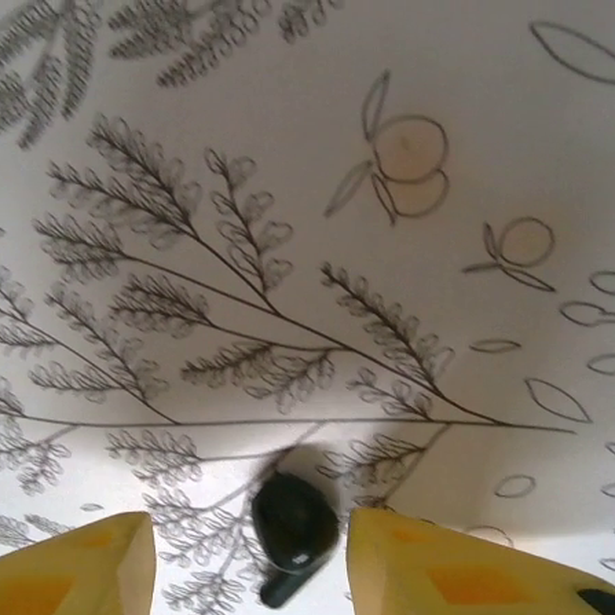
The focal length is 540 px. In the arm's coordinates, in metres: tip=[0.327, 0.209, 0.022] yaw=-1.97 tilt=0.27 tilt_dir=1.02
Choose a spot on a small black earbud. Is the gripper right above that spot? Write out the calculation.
Small black earbud: at (293, 519)
Going straight down, the gripper lands at: (257, 516)
Error right in the image: about 0.006 m
Error up in the image: about 0.001 m
Image right, in the arm's axes = (cos(yaw), sin(yaw)) = (cos(-1.97), sin(-1.97)) = (-0.389, -0.921)
Image up, in the arm's axes = (-sin(yaw), cos(yaw)) = (0.921, -0.389)
Move = error right * image right + error up * image up = 0.006 * (-0.389, -0.921) + 0.001 * (0.921, -0.389) = (-0.001, -0.006) m
Goal = tip + move = (0.327, 0.209) + (-0.001, -0.006) = (0.326, 0.203) m
Length of the move = sqrt((-0.001)^2 + (-0.006)^2) = 0.006 m
Lined up (within 0.02 m)? 0.006 < 0.02, so yes
